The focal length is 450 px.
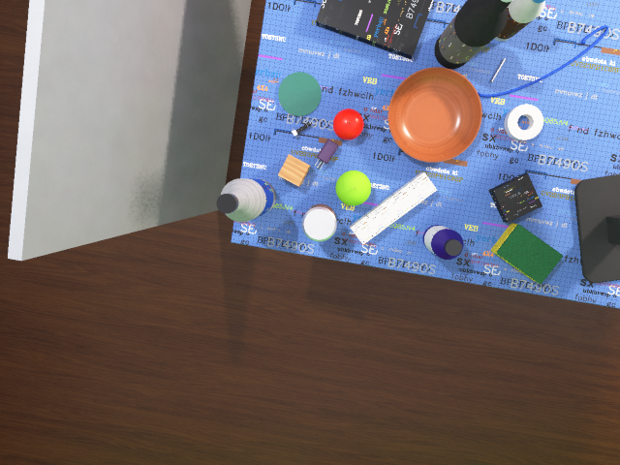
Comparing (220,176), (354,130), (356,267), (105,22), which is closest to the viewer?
(105,22)

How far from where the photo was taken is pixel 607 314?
68.52 inches

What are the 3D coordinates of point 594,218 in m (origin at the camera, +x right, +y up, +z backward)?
(0.589, 0.029, -0.933)

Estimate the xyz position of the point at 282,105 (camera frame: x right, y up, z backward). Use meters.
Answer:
(-0.058, 0.266, -0.941)

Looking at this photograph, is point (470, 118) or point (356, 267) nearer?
point (470, 118)

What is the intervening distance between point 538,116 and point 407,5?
34.4 cm

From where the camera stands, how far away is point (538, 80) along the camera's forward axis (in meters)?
0.91

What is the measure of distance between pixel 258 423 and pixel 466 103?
1.51 metres

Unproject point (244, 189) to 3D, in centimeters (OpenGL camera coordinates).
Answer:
(-10.9, 7.2, -74.8)

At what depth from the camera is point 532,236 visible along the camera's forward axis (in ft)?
3.00

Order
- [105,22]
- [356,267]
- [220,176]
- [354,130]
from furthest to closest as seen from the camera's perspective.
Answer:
1. [356,267]
2. [220,176]
3. [354,130]
4. [105,22]

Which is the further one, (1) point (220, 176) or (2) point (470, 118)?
(1) point (220, 176)

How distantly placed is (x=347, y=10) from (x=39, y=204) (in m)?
0.66

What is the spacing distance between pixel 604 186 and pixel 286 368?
1309 millimetres

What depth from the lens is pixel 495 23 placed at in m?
0.70

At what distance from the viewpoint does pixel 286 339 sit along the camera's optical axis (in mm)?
1810

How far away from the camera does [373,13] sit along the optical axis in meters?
0.89

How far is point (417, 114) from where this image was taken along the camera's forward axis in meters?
0.93

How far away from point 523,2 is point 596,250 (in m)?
0.52

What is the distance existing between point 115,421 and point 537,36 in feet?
6.54

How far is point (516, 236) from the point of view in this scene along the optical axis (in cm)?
91.6

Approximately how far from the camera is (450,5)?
0.91 metres
